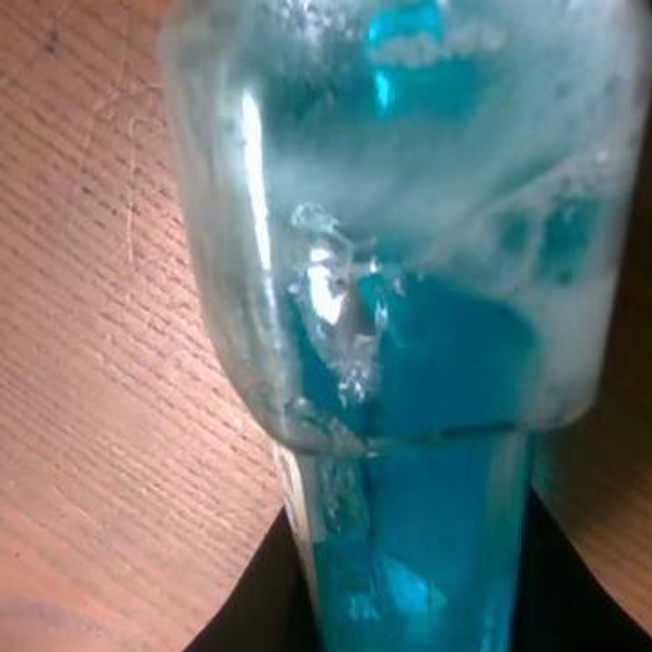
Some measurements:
Is the bottle at pixel (408, 134) inside 40 mm of the manipulator's finger tips?
No
